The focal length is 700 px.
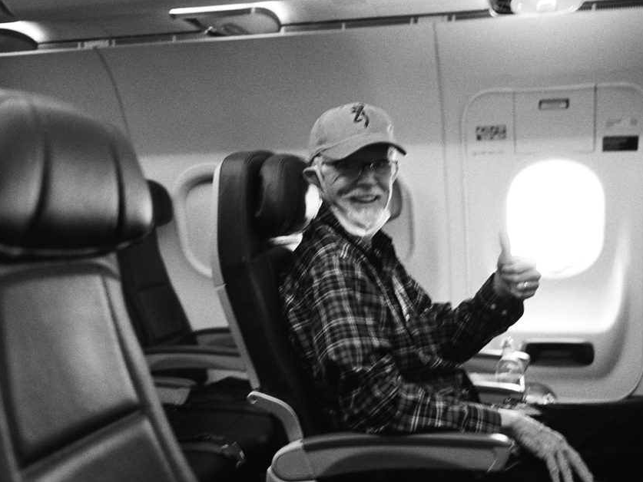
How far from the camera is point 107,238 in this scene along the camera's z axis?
1193 mm

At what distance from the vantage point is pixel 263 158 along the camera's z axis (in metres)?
2.17

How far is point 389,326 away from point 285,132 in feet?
8.11

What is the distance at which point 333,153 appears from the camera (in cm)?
211

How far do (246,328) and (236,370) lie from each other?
1.12 metres

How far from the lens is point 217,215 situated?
81.5 inches

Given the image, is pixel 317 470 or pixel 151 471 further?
pixel 317 470

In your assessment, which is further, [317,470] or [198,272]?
[198,272]

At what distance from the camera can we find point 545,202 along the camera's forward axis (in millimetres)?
4095

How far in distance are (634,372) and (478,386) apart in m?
1.95

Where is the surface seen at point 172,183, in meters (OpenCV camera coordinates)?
(-0.98, -0.38, 4.63)

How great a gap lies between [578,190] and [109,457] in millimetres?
3475

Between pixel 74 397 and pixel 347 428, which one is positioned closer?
pixel 74 397

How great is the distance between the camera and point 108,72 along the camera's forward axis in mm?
4552

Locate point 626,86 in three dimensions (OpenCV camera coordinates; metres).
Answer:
(1.62, -0.82, 3.74)

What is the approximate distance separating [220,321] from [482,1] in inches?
104

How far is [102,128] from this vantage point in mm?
1183

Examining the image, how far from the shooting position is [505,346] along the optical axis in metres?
3.79

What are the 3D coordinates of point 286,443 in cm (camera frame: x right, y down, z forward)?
(-15, 85, 294)

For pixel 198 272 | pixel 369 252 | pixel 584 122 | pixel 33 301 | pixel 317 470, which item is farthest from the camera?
pixel 198 272

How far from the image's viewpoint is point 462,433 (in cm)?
173

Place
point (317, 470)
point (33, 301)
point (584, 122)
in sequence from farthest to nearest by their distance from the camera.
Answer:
point (584, 122) > point (317, 470) > point (33, 301)

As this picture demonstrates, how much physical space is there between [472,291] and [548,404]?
5.75ft
